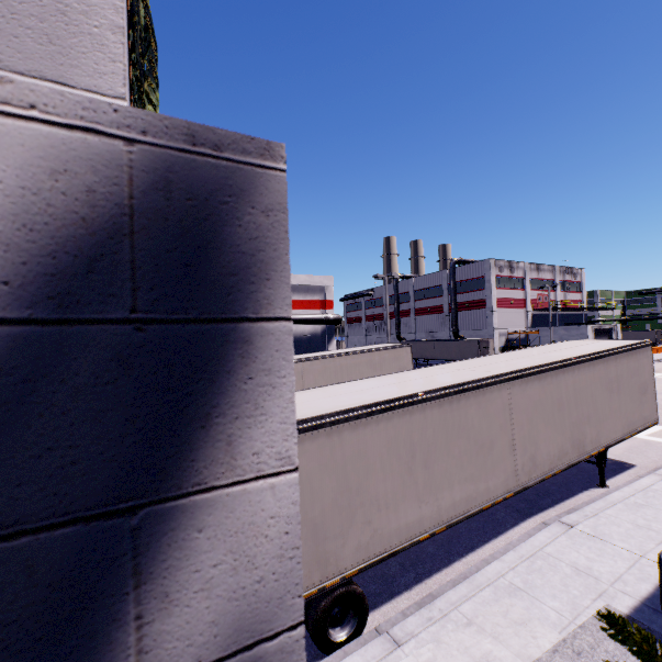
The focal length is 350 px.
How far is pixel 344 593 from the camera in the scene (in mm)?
5930

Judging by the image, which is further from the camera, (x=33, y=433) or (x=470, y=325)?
(x=470, y=325)

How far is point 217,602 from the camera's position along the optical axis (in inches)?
17.0

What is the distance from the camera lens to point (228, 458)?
446 mm

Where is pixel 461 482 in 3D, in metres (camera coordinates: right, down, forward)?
(2.74, 3.18, 7.36)

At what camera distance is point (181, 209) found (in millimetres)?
431

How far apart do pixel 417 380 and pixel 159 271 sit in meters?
8.42

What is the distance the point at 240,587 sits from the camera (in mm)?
447

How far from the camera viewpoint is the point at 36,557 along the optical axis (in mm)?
353

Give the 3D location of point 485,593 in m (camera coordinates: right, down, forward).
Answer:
(2.82, 4.78, 6.38)

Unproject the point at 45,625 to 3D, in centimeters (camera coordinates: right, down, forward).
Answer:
(-29, 30, 35)

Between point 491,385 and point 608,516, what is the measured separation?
437 cm

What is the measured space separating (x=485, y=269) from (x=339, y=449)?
1990 inches

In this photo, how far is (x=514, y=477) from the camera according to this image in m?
8.17

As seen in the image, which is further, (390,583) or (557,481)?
(557,481)

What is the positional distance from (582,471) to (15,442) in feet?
49.0

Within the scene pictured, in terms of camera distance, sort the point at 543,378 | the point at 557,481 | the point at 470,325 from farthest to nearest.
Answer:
the point at 470,325 > the point at 557,481 > the point at 543,378

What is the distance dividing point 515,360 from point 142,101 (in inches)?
412

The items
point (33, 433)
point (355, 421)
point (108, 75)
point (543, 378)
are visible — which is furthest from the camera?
point (543, 378)

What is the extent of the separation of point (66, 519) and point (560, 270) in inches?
2765

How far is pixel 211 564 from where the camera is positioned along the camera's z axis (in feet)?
1.41

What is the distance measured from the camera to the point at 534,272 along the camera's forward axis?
180 ft

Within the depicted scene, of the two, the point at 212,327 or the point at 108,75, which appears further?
the point at 108,75
